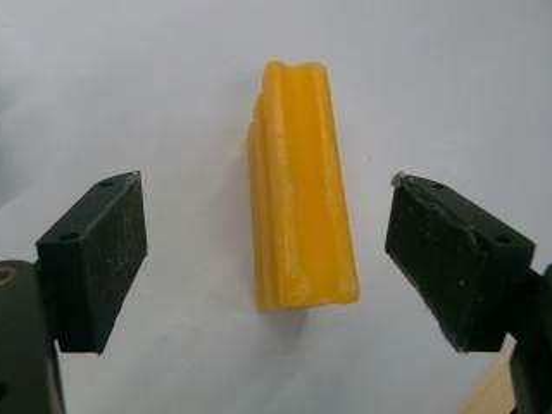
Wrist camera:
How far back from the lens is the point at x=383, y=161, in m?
0.244 m

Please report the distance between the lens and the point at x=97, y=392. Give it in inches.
6.8 in

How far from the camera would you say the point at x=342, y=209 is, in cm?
15.4 cm

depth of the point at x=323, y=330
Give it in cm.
20.4 cm

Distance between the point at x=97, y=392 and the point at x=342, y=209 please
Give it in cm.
14.5 cm

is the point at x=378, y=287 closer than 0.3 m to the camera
yep

